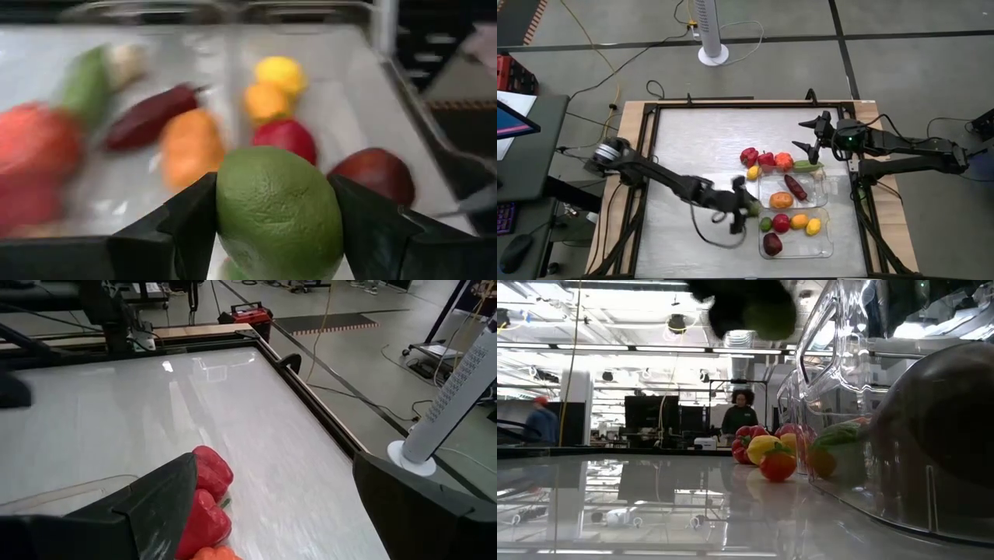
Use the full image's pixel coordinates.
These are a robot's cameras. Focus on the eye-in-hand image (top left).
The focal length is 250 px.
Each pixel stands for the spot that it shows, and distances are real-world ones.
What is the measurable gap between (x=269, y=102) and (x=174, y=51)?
222mm

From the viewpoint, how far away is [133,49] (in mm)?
340

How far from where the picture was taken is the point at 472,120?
1326mm

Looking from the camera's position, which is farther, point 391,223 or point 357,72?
point 357,72

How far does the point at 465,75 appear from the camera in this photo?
5.037 ft

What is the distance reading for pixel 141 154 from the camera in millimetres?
287

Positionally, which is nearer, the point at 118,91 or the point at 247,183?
the point at 247,183

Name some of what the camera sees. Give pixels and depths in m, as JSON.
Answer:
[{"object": "round green lime", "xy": [277, 212], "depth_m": 0.082}]

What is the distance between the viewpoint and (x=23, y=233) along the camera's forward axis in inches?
7.75

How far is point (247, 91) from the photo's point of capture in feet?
0.930

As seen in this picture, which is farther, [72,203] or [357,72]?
[357,72]

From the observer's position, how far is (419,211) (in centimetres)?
25.3

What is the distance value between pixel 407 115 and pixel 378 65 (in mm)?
103

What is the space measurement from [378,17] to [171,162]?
0.390 meters

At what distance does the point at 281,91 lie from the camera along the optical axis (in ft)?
0.915

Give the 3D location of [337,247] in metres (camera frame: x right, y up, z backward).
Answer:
(0.029, -0.035, -0.084)

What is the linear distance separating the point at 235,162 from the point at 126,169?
224mm

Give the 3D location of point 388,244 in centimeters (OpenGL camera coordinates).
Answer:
(3.6, -2.7, -6.5)
